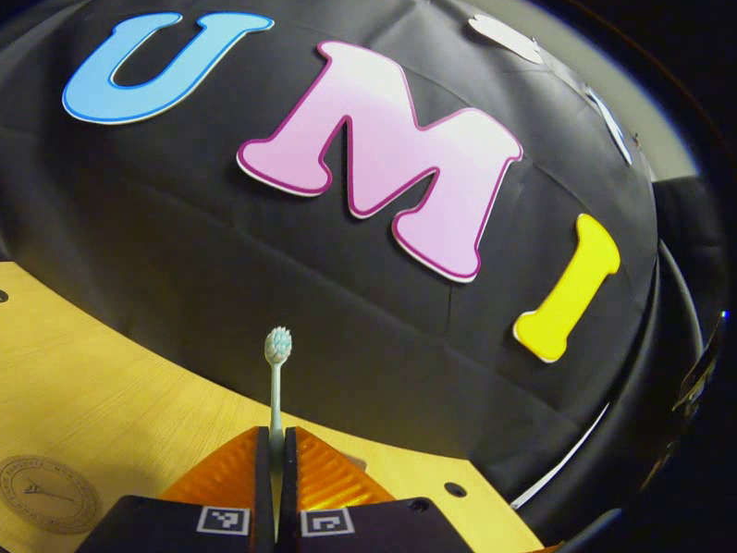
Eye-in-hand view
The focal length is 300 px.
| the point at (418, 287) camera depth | 38.0 cm |
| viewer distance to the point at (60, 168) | 23.1 cm |
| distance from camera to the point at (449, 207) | 36.9 cm |
